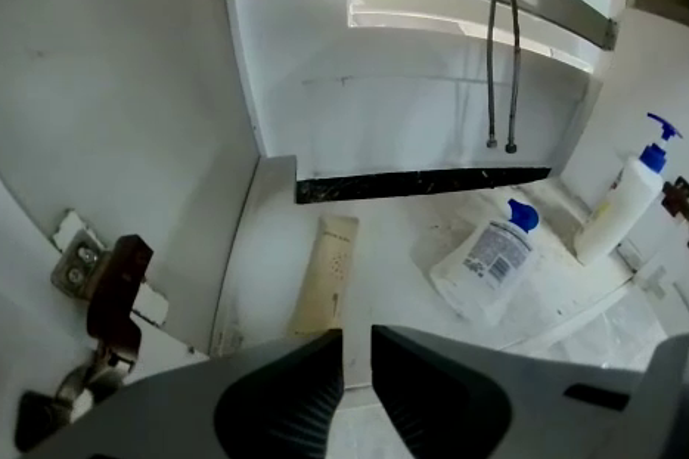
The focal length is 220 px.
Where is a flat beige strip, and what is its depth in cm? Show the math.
Position in the image: (325, 272)
Edge pixels: (304, 273), (349, 281)
Span in pixels = √((349 - 304)² + (281 - 273)²) = 46 px
Real span ≈ 4.7 cm
Depth = focal length · real span / span in pixels = 220 · 4.7 / 46 = 22.5 cm
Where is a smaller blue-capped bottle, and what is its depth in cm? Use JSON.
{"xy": [489, 260], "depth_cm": 18.4}
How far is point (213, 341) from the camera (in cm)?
16.7
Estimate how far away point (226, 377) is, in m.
0.06
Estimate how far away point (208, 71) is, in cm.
19.5
